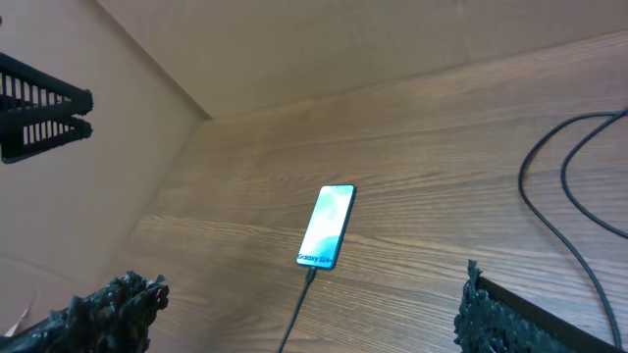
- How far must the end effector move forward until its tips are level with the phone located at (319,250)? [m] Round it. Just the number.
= 0.36
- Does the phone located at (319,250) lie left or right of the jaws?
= right
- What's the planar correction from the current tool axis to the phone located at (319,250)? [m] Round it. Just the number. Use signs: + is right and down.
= [0.01, 0.27]
